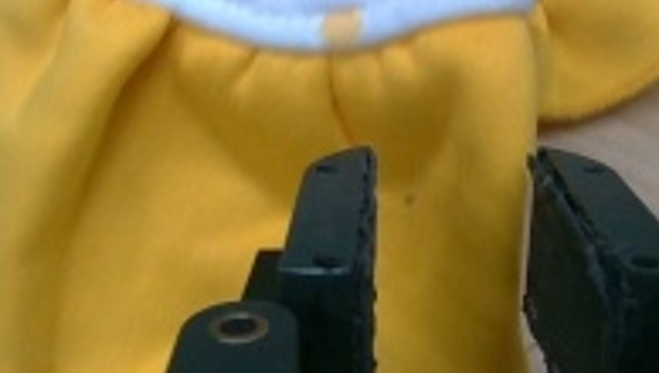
farther one between the spot at [69, 208] and the spot at [555, 289]: spot at [69, 208]
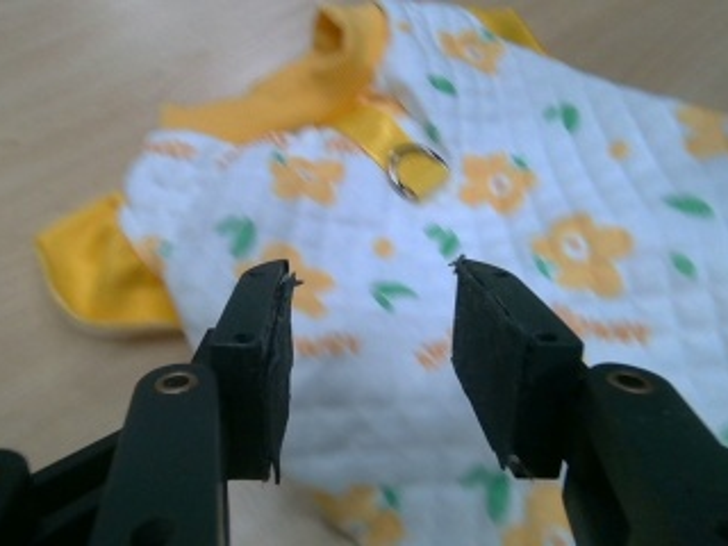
farther one between the spot at [169, 242] and the spot at [217, 62]: spot at [217, 62]
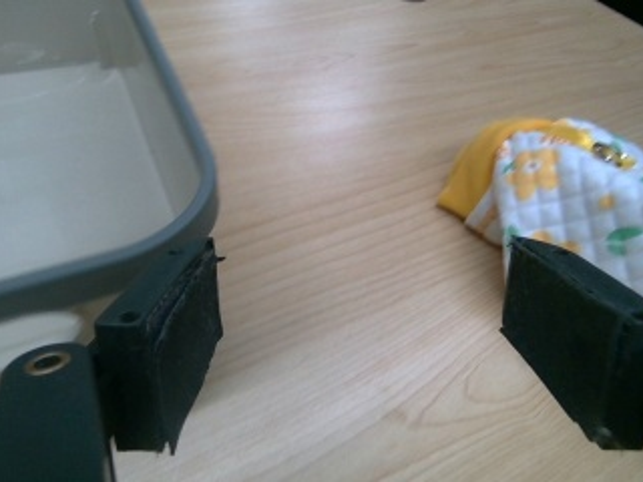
farther one between the spot at [268, 89] and the spot at [336, 450]: spot at [268, 89]
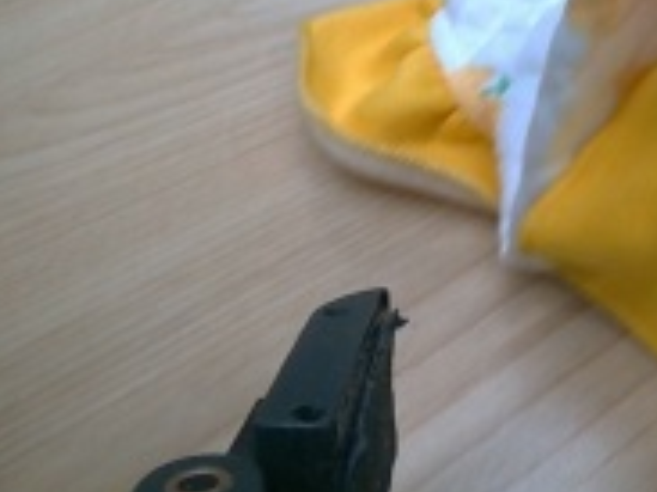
farther one between the spot at [604, 321] and the spot at [12, 296]: spot at [12, 296]
